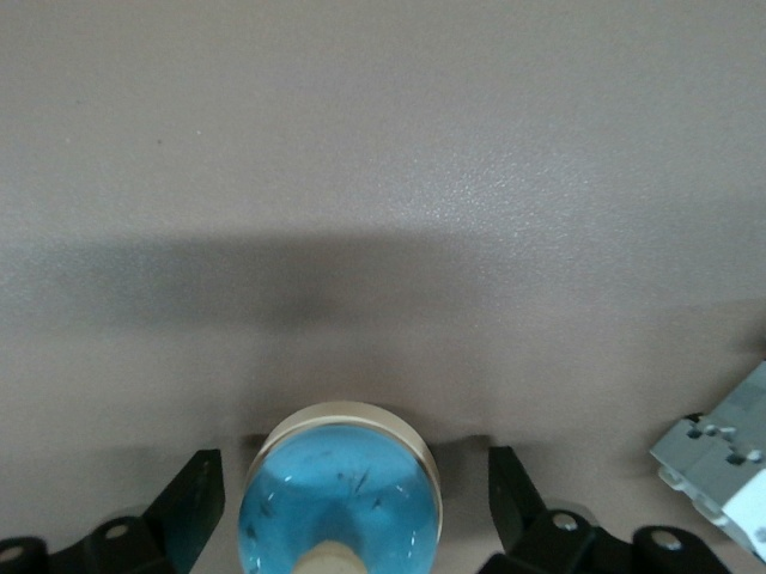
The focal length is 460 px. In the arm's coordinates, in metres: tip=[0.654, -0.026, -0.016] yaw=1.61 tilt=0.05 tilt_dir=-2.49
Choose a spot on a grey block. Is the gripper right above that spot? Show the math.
Grey block: pixel (718, 460)
Going straight down, the gripper lands at: (355, 457)
Gap right in the image ≈ 0.105 m
Gap up in the image ≈ 0.012 m
Image right, in the arm's axes = (cos(yaw), sin(yaw)) = (cos(1.61), sin(1.61)) = (-0.039, 0.999)
Image up, in the arm's axes = (-sin(yaw), cos(yaw)) = (-0.999, -0.039)
Move = gap right * image right + gap up * image up = 0.105 * (-0.039, 0.999) + 0.012 * (-0.999, -0.039) = (-0.016, 0.104) m
Goal = tip + move = (0.654, -0.026) + (-0.016, 0.104) = (0.638, 0.078) m
Length of the move = sqrt((-0.016)^2 + 0.104^2) = 0.105 m
Lined up (within 0.02 m)? 0.105 >= 0.02, so no
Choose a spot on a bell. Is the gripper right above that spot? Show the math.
Bell: pixel (341, 502)
Going straight down, the gripper lands at: (355, 457)
Gap right in the image ≈ 0.000 m
Gap up in the image ≈ 0.006 m, ignoring height (the point only appears below the landing spot because of the viewpoint)
Image right, in the arm's axes = (cos(yaw), sin(yaw)) = (cos(1.61), sin(1.61)) = (-0.039, 0.999)
Image up, in the arm's axes = (-sin(yaw), cos(yaw)) = (-0.999, -0.039)
Move = gap right * image right + gap up * image up = 0.000 * (-0.039, 0.999) + 0.006 * (-0.999, -0.039) = (-0.006, 0.000) m
Goal = tip + move = (0.654, -0.026) + (-0.006, 0.000) = (0.648, -0.026) m
Length of the move = sqrt((-0.006)^2 + 0.000^2) = 0.006 m
Lined up (within 0.02 m)? 0.006 < 0.02, so yes
